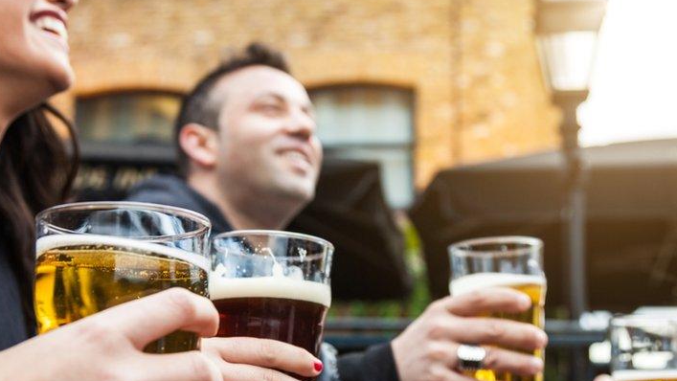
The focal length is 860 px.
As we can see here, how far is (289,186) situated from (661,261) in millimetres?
3994

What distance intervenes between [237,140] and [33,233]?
100 cm

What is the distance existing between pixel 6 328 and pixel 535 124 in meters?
8.95

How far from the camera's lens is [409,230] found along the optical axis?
8.93m

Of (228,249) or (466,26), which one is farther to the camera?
(466,26)

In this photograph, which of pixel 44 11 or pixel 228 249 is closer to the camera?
pixel 228 249

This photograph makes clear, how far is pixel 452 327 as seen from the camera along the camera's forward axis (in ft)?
5.87

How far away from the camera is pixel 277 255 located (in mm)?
1300

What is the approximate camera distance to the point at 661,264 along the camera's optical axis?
19.4ft

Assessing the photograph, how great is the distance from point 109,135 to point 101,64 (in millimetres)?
914

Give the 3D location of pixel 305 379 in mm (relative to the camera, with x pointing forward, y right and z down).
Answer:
(1289, -49, 286)

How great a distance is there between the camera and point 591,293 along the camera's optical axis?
6.49 meters

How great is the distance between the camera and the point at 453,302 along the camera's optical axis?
1808 millimetres

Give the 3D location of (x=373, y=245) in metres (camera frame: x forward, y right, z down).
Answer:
(6.10, 0.25, 0.39)

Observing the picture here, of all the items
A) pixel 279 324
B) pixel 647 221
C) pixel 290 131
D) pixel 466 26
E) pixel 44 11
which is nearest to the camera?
pixel 279 324

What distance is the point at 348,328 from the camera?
5390mm

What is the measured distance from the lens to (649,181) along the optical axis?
18.4 feet

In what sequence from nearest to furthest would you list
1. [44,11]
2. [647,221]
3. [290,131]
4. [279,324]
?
[279,324] → [44,11] → [290,131] → [647,221]

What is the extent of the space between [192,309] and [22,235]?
1.30 metres

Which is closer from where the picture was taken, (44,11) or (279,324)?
(279,324)

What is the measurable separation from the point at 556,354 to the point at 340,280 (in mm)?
1851

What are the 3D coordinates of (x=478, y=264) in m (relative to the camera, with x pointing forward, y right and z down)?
(1.96, 0.32, 0.17)

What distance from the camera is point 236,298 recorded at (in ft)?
4.17
